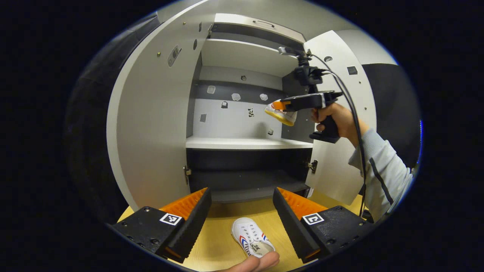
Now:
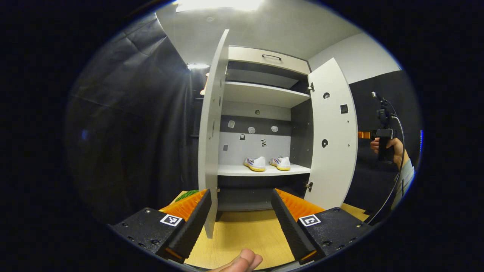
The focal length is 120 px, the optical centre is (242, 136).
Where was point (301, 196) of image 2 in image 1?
[302, 182]
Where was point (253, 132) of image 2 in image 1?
[237, 99]
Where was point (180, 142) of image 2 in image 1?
hidden
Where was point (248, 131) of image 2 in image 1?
[231, 98]
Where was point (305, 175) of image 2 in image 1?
[306, 151]
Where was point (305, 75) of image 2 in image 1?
[300, 43]
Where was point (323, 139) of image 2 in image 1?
hidden
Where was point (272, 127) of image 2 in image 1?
[261, 95]
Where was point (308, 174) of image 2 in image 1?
[310, 150]
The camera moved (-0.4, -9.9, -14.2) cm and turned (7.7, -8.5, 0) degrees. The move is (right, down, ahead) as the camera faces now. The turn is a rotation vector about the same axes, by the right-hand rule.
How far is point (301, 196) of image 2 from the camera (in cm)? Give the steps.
Same point in image 1: (302, 182)
Lens distortion: too large to triangulate
Depth ≈ 49.9 cm
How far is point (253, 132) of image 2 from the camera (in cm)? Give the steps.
Same point in image 1: (237, 99)
Lens distortion: too large to triangulate
Depth ≈ 74.4 cm
